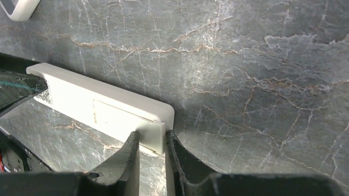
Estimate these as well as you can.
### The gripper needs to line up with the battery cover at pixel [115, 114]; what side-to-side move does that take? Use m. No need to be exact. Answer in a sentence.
The lateral offset of the battery cover at pixel [115, 114] from the gripper fingertips is 0.03 m to the left.

